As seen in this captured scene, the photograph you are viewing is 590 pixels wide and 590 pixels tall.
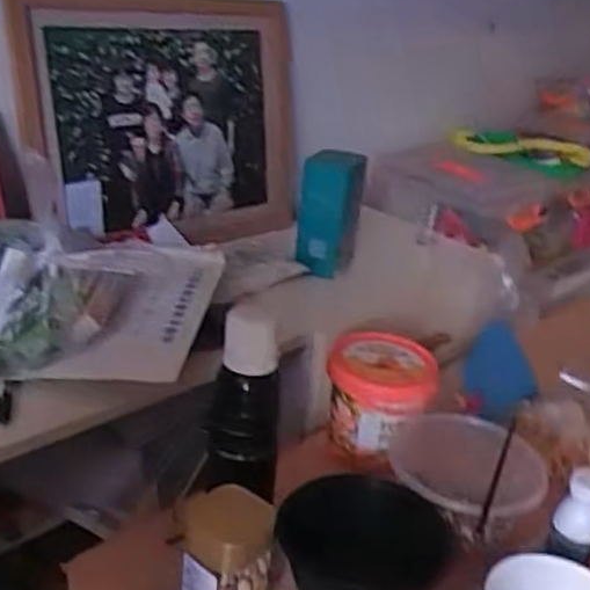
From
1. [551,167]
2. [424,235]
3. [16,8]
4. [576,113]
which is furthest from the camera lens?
[576,113]

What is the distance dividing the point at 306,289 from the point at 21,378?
0.480m

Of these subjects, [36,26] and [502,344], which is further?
[502,344]

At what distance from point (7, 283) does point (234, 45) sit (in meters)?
0.624

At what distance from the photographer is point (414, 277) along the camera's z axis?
47.12 inches

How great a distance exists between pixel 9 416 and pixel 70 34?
0.545 meters

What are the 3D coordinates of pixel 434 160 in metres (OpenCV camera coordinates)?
(0.280, -0.270, 1.522)

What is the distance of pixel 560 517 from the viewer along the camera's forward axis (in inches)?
30.41

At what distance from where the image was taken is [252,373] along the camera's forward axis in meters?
0.697

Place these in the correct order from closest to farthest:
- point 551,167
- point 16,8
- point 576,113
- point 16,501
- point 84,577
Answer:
point 84,577
point 16,501
point 16,8
point 551,167
point 576,113

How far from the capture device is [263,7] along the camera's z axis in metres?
1.231

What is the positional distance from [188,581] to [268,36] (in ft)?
2.971

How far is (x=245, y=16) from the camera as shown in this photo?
121.2cm

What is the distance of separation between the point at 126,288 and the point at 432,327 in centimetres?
53.2

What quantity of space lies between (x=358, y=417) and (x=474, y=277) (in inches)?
16.18

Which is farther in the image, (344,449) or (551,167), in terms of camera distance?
(551,167)

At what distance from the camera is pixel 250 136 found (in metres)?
1.273

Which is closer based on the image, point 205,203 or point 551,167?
point 205,203

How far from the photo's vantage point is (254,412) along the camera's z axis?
0.723 m

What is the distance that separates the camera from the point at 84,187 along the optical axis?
108.5 centimetres

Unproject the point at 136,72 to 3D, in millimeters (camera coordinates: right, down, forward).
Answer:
(-229, -320, 1101)

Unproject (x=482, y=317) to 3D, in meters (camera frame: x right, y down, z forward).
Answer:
(0.293, 0.034, 1.168)

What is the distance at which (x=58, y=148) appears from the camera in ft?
3.446
